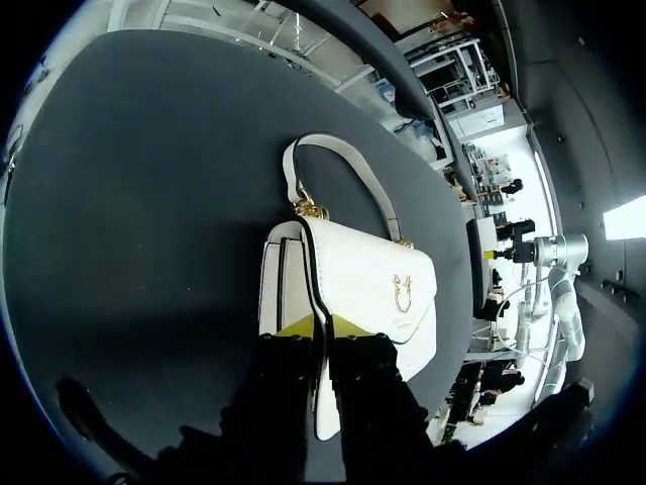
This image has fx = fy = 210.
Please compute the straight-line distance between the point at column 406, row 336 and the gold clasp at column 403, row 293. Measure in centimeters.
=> Approximately 4.7 cm
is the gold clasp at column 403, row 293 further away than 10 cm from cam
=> Yes
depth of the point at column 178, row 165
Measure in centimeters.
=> Approximately 11.4 cm
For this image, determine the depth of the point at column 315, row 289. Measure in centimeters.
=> Approximately 10.9 cm
